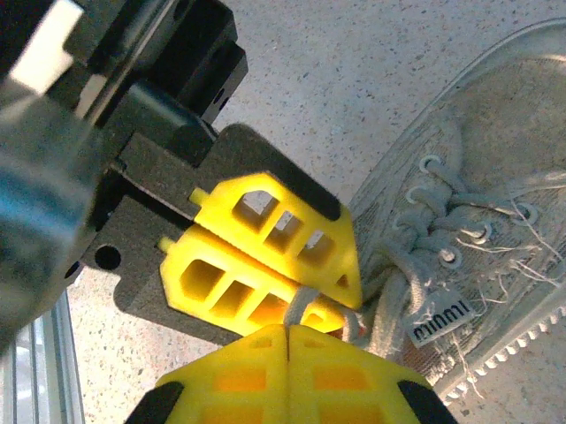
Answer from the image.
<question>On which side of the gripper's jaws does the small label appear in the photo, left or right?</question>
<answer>right</answer>
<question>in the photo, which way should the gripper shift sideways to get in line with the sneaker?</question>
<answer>right</answer>
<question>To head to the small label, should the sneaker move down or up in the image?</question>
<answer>down</answer>
